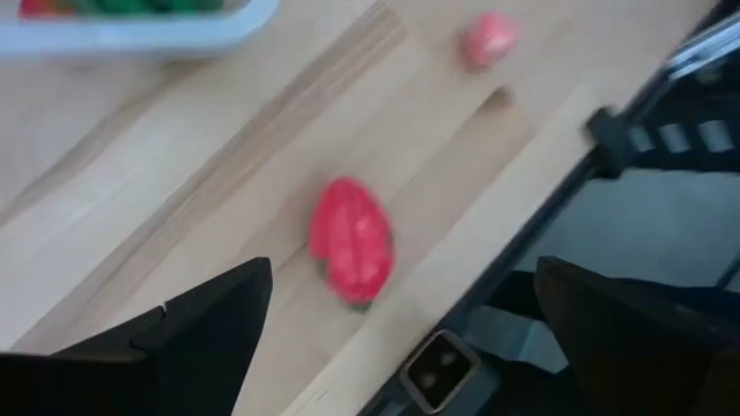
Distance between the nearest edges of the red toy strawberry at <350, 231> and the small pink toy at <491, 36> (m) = 0.108
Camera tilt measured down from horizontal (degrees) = 70
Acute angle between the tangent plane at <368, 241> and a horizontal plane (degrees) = 13
